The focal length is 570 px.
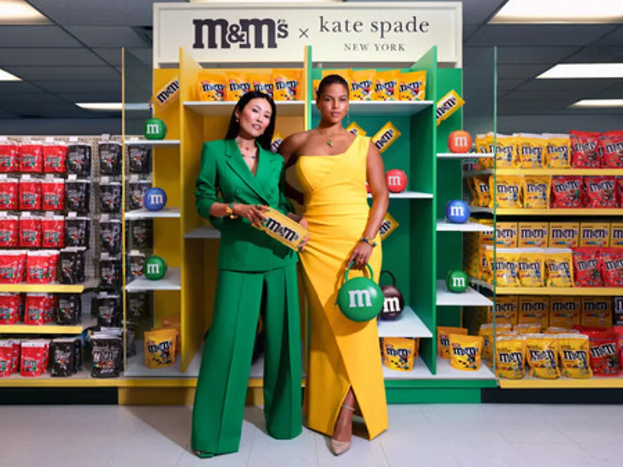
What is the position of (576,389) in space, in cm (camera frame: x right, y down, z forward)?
(170, 100, 360)

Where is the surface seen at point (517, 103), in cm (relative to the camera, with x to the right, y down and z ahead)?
(379, -239, 1041)

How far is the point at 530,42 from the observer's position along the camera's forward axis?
615cm

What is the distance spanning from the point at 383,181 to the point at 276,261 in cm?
70

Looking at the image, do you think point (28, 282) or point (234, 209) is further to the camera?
point (28, 282)

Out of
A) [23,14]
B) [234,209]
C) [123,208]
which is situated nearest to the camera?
[234,209]

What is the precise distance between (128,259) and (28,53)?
14.4ft

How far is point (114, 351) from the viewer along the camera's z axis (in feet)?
12.1

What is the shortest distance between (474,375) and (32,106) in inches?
401

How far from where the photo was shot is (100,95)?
31.6 feet

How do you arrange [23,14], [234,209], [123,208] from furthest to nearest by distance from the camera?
[23,14], [123,208], [234,209]

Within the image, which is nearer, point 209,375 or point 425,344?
point 209,375

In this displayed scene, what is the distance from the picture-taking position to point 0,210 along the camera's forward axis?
12.9 feet

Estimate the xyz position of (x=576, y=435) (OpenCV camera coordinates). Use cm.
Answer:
(146, 111, 311)

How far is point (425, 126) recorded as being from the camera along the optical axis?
11.9 ft

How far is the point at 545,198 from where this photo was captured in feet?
12.6

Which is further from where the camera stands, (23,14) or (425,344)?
(23,14)

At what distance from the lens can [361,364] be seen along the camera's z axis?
9.71 feet

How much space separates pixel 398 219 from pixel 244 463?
199cm

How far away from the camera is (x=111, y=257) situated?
384 cm

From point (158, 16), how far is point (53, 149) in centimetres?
115

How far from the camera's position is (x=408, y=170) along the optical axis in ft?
13.3

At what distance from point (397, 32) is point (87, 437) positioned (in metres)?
3.17
